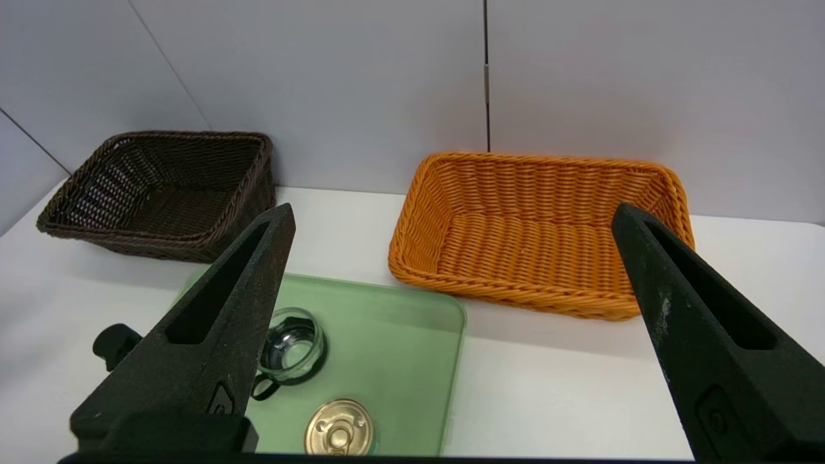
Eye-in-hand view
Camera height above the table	434 mm.
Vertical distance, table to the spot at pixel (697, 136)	122 mm.
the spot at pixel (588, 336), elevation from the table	0 mm.
